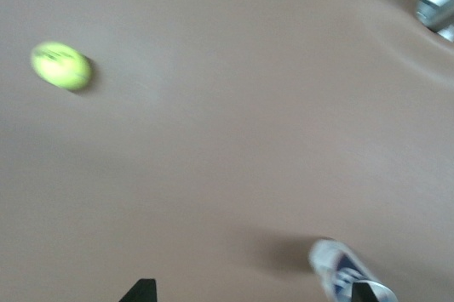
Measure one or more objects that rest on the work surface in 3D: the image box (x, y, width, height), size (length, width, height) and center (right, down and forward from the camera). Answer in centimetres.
1. yellow tennis ball: [31, 42, 61, 48], [8.0, 6.4, 6.0], [-26.6, -13.8, 60.2] cm

